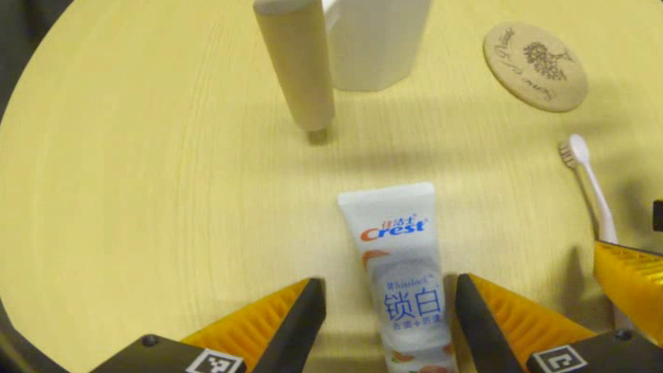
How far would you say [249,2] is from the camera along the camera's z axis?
23.6 cm

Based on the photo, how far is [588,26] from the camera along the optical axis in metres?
0.191

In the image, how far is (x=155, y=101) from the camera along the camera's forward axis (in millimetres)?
214

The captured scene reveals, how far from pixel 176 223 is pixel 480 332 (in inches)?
7.36

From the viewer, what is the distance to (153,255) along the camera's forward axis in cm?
17.9

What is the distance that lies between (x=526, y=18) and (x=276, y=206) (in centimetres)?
28.8

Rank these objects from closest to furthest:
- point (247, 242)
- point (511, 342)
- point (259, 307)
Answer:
point (511, 342) < point (259, 307) < point (247, 242)

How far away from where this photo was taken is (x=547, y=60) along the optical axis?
178 millimetres

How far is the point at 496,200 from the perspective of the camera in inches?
6.51

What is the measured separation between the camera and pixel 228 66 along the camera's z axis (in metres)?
0.212

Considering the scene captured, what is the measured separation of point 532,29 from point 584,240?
207mm

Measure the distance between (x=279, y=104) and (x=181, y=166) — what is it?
8.5 centimetres

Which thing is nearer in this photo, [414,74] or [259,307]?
[259,307]

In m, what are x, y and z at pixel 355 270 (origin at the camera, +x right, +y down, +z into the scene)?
(0.012, 0.054, 0.165)

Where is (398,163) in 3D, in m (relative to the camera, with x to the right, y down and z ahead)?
(0.040, -0.015, 0.177)

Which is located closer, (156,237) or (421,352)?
(421,352)

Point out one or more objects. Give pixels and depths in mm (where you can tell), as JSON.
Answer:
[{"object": "toothbrush", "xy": [588, 184], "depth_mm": 158}, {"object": "white toothpaste tube", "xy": [404, 307], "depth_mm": 141}, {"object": "thick beige handle", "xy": [294, 56]}]

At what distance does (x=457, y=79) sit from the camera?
188 millimetres
